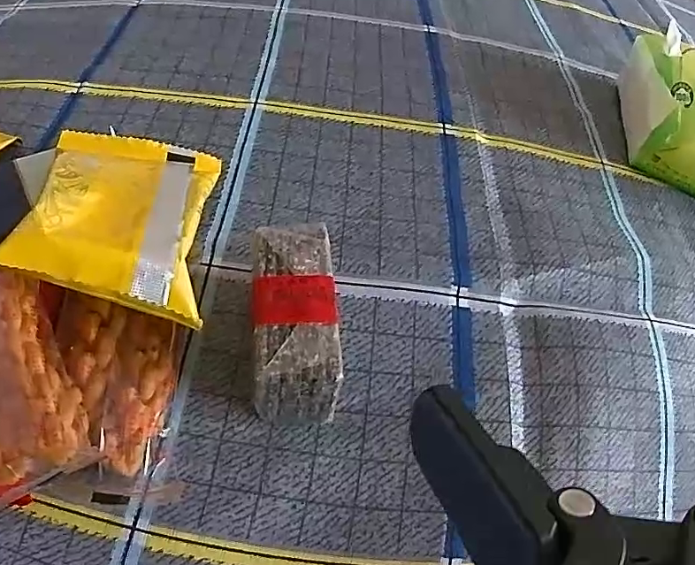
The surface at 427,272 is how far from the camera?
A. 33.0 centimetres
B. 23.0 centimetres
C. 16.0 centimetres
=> B
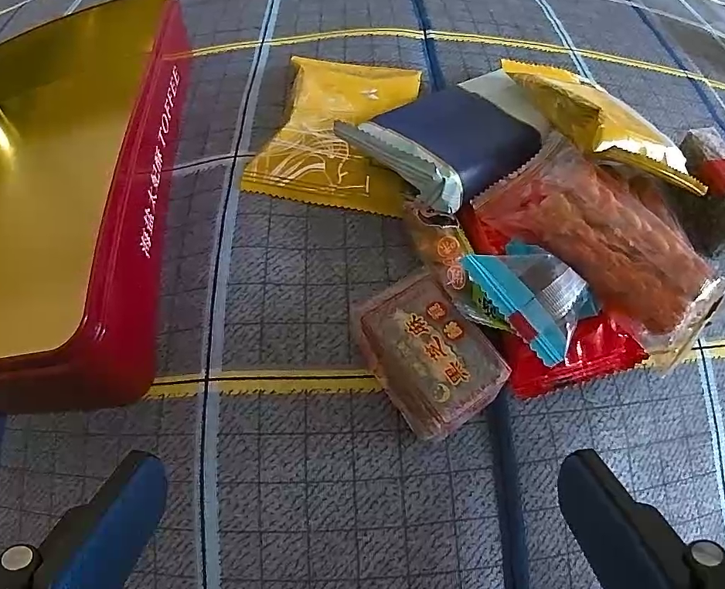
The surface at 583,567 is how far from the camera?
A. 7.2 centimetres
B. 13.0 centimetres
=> B
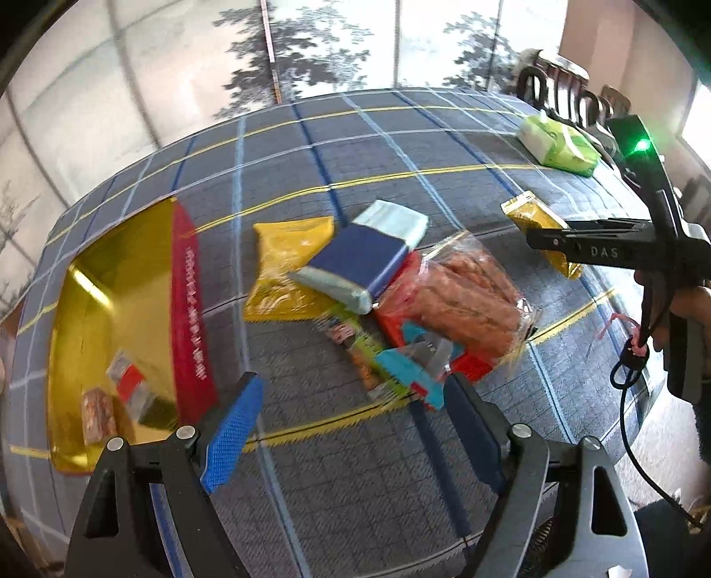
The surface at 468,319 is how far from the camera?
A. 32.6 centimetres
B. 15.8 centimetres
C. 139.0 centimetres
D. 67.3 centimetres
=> B
